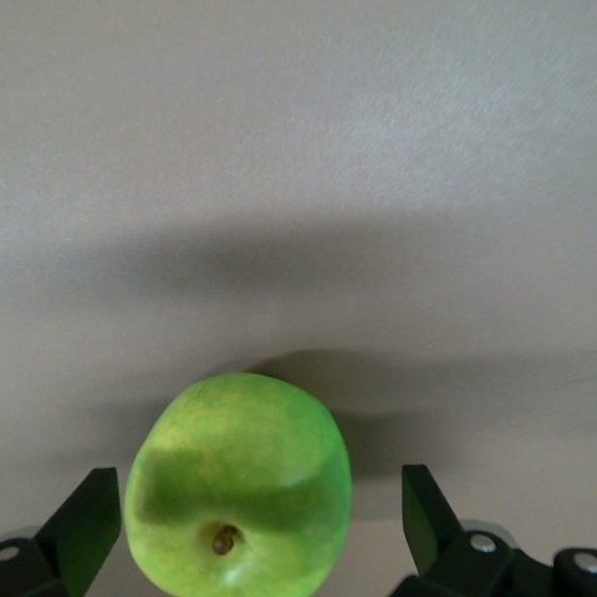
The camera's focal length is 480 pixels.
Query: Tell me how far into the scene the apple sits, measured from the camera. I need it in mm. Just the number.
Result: 150
